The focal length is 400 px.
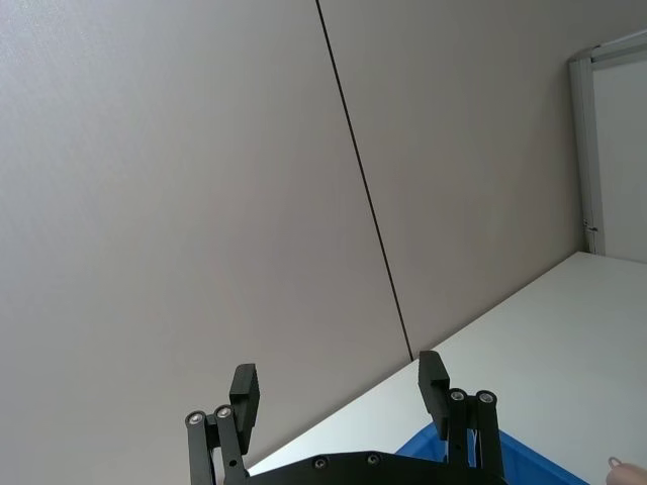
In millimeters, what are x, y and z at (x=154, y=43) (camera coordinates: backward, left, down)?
(-393, 170, -192)

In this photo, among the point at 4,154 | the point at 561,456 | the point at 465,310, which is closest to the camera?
the point at 4,154

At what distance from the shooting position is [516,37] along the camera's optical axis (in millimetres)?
612

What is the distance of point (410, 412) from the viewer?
512mm

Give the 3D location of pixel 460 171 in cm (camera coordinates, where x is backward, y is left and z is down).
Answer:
(-60.4, -20.5, -10.0)

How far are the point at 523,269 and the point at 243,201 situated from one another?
522 millimetres

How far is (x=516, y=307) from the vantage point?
0.66m

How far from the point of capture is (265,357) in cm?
49.7

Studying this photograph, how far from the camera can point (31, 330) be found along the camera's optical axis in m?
0.38

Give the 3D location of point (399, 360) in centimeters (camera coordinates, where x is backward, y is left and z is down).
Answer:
(-60.4, -11.3, 18.7)

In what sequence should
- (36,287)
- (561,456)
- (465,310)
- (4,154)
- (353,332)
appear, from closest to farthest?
(4,154) < (36,287) < (561,456) < (353,332) < (465,310)

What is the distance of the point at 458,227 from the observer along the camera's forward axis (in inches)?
24.41

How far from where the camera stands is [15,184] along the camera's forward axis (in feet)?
1.17

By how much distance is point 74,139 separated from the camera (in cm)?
37.3

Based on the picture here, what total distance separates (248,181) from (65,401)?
0.965 feet

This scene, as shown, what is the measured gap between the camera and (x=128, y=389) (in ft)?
1.39

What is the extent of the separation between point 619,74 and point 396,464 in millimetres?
721

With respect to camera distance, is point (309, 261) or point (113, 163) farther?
point (309, 261)

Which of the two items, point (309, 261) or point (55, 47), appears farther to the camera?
point (309, 261)

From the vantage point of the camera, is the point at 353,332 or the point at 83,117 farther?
the point at 353,332

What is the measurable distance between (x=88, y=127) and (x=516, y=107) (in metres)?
0.60

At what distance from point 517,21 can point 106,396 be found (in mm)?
750

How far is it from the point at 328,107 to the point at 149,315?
317 millimetres
